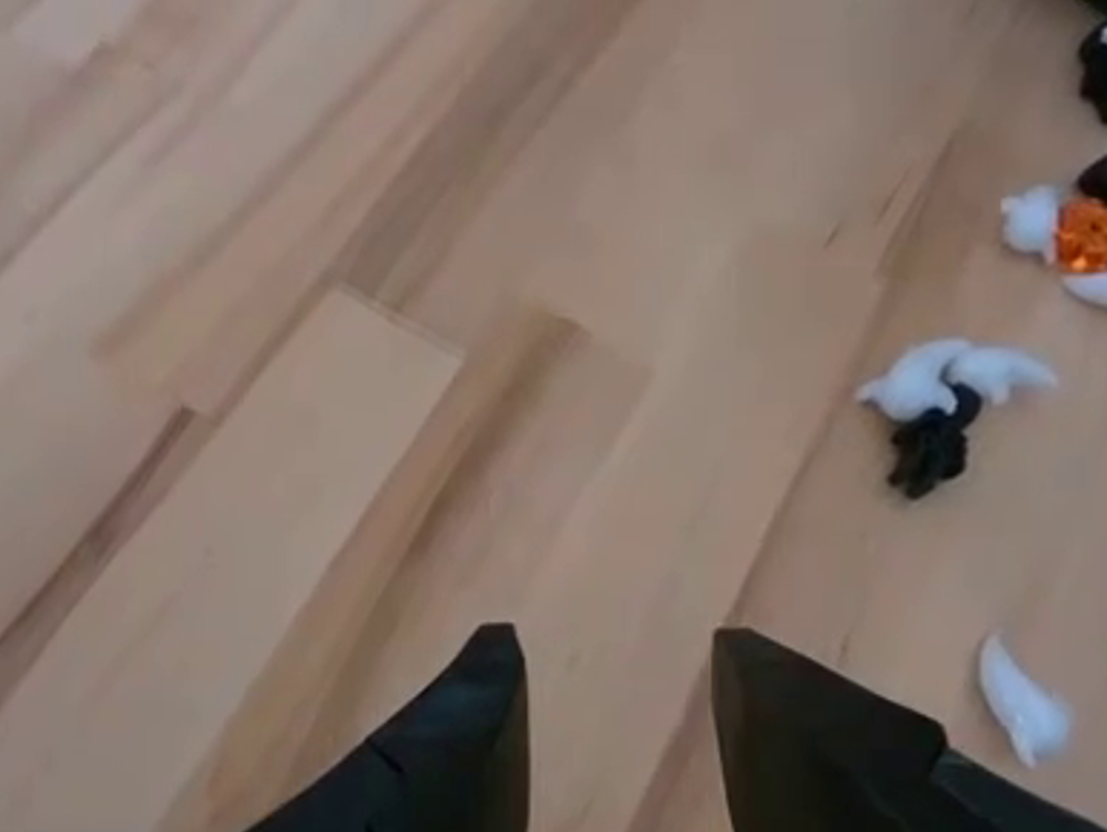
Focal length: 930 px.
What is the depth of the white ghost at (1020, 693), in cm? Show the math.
True size ≈ 3.3 cm
Edge pixels: (987, 637), (1055, 753)
Size in pixels = sqrt((1055 - 987)^2 + (753 - 637)^2) = 134 px
Depth = focal length * true size / size in pixels = 930 * 3.3 / 134 = 22.9 cm
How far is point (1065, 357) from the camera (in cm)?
28.0
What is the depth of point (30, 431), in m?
0.226
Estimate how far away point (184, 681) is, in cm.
21.3
